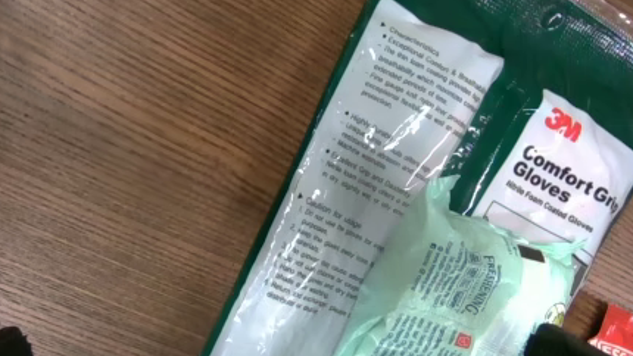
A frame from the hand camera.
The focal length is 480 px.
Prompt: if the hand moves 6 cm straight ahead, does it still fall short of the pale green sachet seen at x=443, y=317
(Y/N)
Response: N

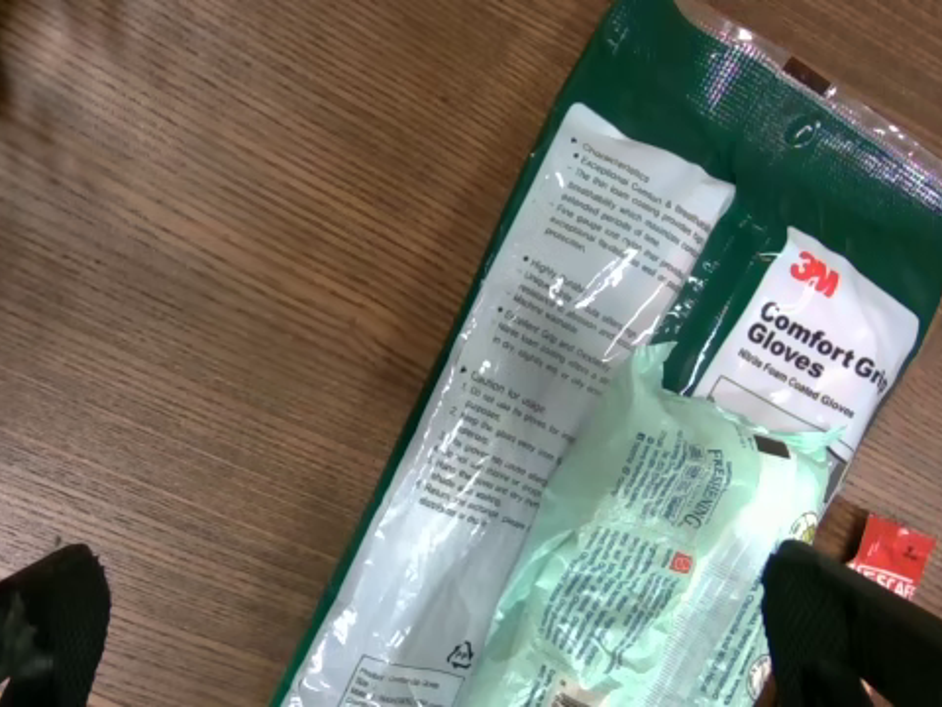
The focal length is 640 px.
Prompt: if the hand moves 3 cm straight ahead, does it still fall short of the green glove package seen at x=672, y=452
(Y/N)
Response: Y

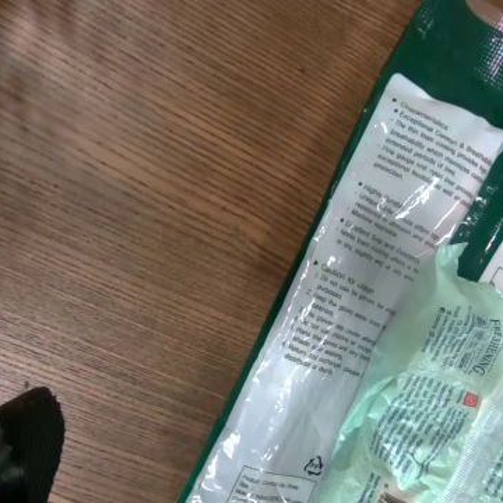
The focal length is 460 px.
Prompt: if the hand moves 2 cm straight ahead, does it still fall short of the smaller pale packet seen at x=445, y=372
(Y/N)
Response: Y

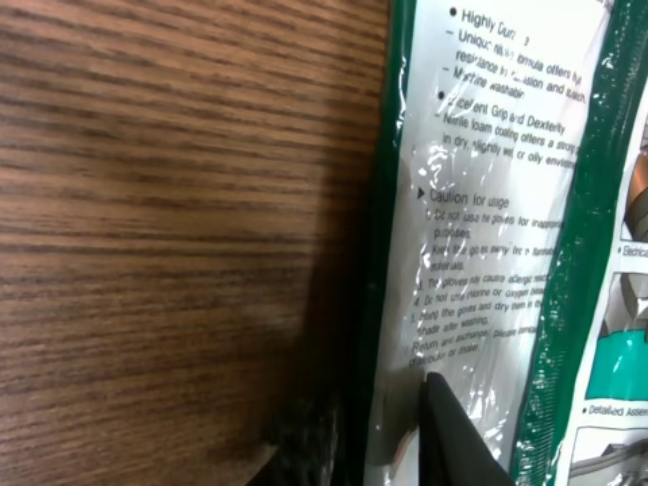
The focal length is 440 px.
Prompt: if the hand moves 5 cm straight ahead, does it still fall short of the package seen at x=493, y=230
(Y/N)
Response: N

